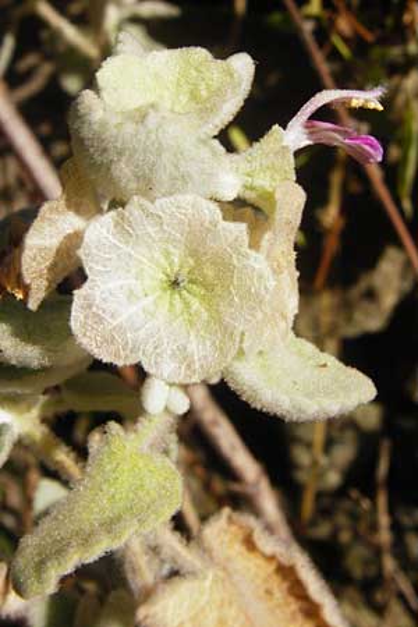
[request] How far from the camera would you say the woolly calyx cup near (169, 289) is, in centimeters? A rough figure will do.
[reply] Estimated at 15 centimeters.
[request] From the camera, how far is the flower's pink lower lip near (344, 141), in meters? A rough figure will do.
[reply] Roughly 0.15 meters from the viewpoint.
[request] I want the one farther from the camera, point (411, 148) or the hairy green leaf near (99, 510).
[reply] Point (411, 148) is further.
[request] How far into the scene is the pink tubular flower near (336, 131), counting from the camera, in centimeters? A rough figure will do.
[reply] It's roughly 15 centimeters from the lens.
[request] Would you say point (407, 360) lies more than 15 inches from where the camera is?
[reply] No.
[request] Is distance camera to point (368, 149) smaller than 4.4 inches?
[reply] No.
